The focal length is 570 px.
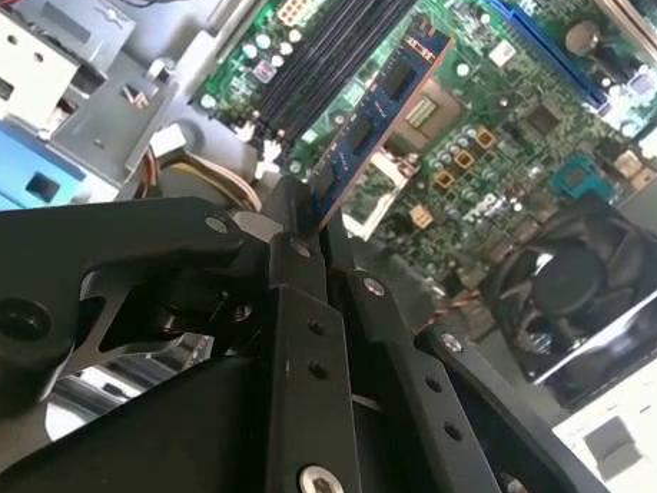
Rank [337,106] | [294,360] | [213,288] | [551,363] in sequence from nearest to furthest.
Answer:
[294,360] → [213,288] → [551,363] → [337,106]

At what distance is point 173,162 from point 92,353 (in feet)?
0.962

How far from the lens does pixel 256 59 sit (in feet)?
1.119

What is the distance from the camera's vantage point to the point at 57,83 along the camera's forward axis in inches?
7.89

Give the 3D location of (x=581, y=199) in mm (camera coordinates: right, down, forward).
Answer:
(153, -28, 354)

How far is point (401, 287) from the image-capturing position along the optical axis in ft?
1.430

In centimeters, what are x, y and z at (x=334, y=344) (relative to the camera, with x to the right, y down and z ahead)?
(0.1, 1.5, 9.0)

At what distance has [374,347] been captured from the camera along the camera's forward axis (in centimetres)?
9.9

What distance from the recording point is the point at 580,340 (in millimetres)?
299

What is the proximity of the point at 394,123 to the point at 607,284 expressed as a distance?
0.735 feet

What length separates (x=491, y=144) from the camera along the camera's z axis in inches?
15.23

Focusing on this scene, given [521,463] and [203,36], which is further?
[203,36]

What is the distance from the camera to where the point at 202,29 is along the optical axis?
0.344m

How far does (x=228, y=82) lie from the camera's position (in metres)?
0.350

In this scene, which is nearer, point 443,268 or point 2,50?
point 2,50

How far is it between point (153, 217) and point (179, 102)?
0.941 ft

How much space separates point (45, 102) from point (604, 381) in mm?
290

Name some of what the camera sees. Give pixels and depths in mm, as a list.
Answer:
- motherboard (527, 30): 344 mm
